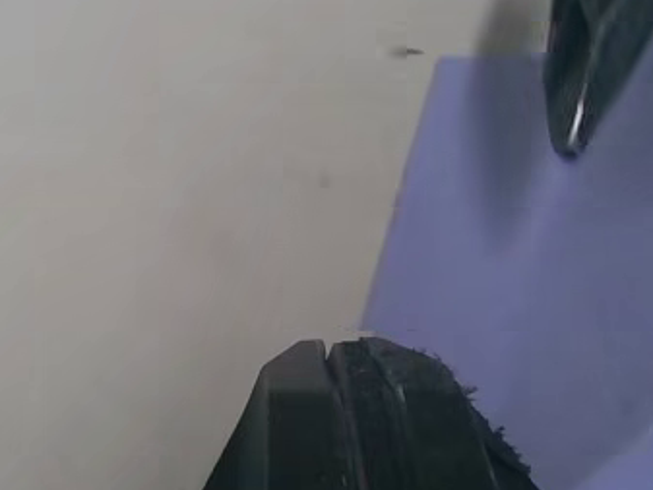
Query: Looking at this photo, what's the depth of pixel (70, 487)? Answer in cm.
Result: I'd say 11.5 cm.
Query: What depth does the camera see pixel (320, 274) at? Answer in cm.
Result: It's 14.6 cm away.
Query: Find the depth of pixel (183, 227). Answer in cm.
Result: The camera is 15.3 cm from pixel (183, 227).
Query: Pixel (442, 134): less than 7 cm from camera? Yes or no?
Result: No.
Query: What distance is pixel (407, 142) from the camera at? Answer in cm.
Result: 17.3 cm, roughly.
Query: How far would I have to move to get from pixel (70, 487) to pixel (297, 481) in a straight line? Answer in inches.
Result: 2.7 in
